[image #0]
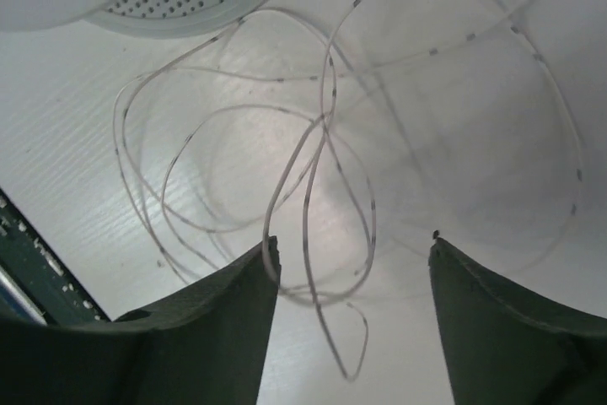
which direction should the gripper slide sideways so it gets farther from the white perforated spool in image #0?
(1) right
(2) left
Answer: (1)
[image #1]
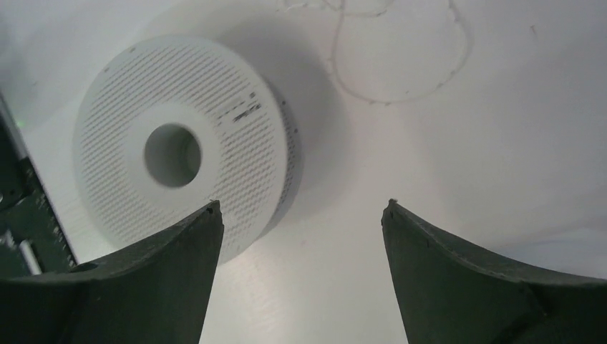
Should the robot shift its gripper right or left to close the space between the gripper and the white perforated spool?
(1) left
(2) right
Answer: (1)
